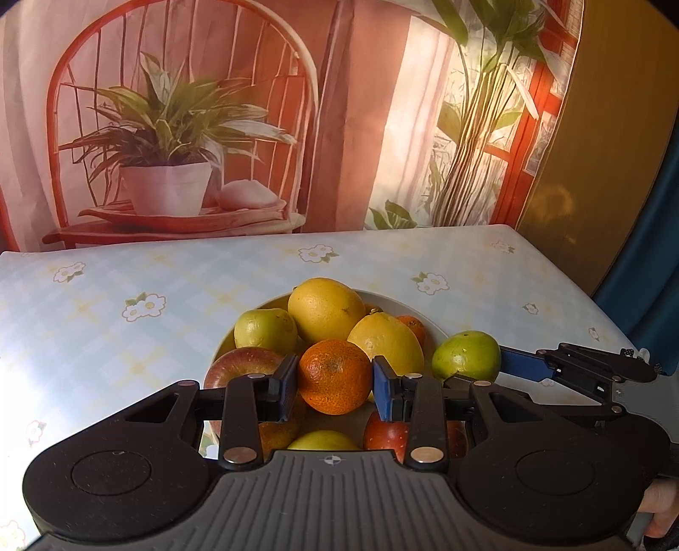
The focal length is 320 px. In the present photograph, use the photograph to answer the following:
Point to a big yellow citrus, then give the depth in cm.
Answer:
(325, 310), 21.2 cm

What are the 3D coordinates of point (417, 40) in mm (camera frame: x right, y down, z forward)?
(112, -331, 317)

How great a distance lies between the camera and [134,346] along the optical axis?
0.698ft

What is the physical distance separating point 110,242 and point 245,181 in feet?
0.759

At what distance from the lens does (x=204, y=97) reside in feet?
0.998

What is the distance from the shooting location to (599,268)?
565 millimetres

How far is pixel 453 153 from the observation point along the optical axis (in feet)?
1.508

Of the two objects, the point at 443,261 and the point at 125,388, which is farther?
the point at 443,261

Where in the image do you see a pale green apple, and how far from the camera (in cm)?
(265, 331), 19.4 cm

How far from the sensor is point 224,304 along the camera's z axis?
0.872 feet

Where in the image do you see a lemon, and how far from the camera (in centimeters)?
(388, 339), 18.2 centimeters

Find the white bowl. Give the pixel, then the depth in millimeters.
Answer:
[403,309], 254 millimeters

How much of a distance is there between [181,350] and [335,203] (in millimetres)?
328

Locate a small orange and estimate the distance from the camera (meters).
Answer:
[334, 376], 0.127 meters

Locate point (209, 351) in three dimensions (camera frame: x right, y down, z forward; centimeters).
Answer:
(-9.5, 4.9, 22.5)

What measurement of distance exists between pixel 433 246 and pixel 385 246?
6.9 centimetres

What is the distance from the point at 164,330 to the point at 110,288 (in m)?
0.090

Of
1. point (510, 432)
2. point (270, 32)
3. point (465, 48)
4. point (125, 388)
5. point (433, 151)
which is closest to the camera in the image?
point (510, 432)

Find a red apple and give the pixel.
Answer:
[242,369]

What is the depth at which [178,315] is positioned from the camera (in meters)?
0.246

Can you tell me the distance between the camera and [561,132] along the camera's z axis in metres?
0.448

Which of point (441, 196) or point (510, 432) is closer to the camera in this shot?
point (510, 432)

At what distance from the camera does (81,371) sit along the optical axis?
18.2 cm
